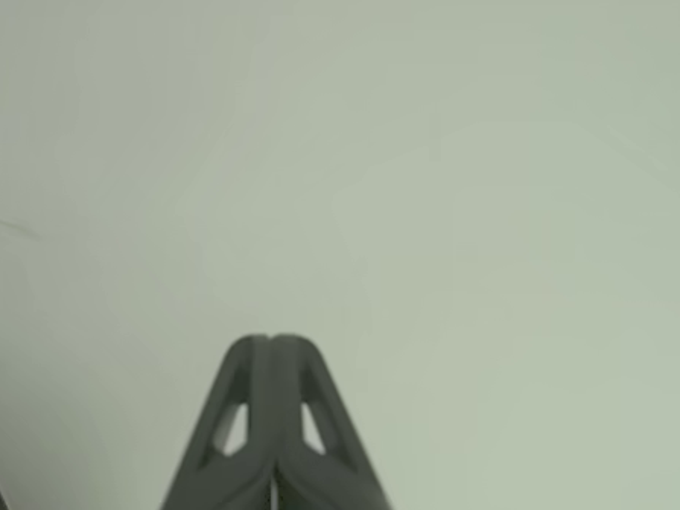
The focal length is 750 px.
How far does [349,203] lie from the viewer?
788mm

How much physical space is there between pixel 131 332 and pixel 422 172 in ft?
1.257

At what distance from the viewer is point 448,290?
83.2 centimetres

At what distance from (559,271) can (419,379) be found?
0.672ft

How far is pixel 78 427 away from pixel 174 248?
0.984ft

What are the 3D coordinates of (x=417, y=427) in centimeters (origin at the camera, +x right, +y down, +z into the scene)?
(9.7, 21.4, 91.5)

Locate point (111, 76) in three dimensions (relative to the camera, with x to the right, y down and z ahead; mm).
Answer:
(-223, -174, 720)

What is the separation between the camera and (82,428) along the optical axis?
922 mm

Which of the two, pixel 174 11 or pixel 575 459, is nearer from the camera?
pixel 174 11

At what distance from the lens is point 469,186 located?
0.779 meters

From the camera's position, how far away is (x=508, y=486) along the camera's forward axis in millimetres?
952

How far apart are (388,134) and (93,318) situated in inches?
15.71

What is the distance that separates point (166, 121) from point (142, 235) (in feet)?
0.437

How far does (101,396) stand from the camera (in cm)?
89.9

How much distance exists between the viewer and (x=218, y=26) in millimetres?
705

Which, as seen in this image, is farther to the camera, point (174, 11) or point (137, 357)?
point (137, 357)

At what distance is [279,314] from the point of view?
2.771 feet

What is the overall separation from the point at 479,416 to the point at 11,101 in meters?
0.635

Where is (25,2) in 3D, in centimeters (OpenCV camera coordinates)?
(-29.4, -23.7, 68.3)

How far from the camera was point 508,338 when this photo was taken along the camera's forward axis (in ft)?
2.805
